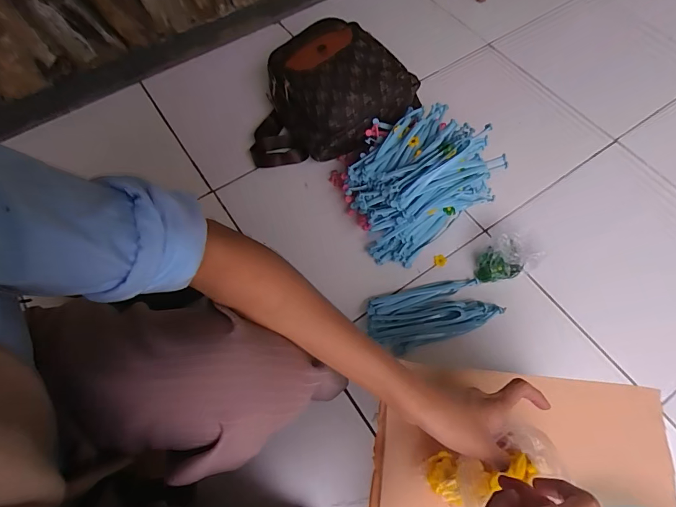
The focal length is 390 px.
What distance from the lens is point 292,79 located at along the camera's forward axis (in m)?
0.744

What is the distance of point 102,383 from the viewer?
1.092 ft

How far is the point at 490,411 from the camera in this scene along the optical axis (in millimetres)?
321

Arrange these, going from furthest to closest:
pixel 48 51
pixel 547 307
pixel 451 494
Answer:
pixel 48 51 > pixel 547 307 > pixel 451 494

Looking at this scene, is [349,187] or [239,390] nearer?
[239,390]

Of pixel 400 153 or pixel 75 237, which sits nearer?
pixel 75 237

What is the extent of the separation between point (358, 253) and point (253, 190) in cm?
26.3

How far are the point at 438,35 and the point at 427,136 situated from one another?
1.777ft

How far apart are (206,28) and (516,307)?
3.024ft

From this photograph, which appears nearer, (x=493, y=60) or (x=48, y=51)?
(x=48, y=51)

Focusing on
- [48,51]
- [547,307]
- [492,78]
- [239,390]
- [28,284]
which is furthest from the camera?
[492,78]

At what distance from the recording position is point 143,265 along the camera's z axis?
0.253 m

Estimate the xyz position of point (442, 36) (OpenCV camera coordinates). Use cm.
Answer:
(28.8, -59.9, 106.4)

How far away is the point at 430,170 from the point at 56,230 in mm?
567

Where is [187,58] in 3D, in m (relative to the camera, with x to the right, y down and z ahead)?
(-0.359, -0.466, 0.922)

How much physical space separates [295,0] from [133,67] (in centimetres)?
43.9

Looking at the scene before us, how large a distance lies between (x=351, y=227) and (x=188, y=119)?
1.569 ft

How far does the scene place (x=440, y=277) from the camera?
2.396 ft

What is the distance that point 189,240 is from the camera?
0.273 metres

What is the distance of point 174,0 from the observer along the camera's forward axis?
0.844 metres

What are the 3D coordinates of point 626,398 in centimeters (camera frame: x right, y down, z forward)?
(29.1, 14.7, 38.9)

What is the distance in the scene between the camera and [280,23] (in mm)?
1002

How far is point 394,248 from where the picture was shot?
2.346ft
